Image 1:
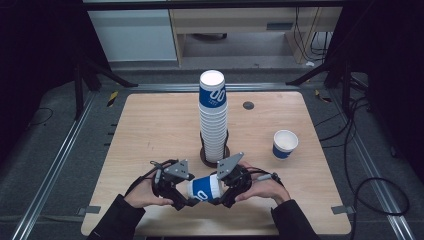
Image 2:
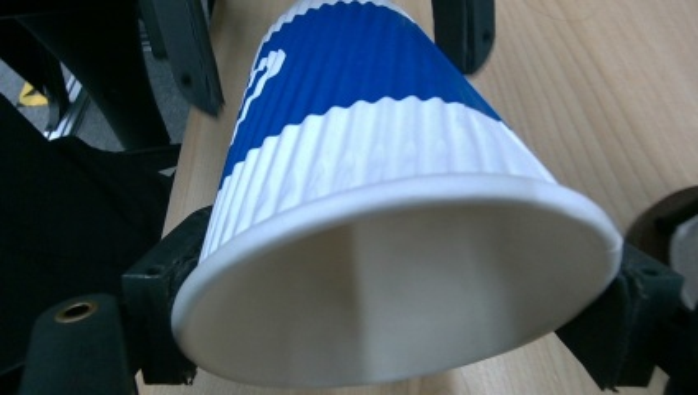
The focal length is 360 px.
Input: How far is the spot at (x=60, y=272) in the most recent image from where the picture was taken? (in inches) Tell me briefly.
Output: It's roughly 7.5 inches from the lens.
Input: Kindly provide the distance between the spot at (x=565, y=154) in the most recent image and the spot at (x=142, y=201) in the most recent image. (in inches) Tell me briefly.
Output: Around 10.6 inches, point to point.
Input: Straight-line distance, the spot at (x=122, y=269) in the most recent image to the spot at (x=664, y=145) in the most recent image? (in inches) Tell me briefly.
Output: Around 12.5 inches.
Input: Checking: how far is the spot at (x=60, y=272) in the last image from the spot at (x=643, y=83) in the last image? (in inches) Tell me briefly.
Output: About 13.9 inches apart.
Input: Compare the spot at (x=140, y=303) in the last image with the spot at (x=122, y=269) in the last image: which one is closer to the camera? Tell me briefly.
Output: The spot at (x=140, y=303) in the last image is in front.
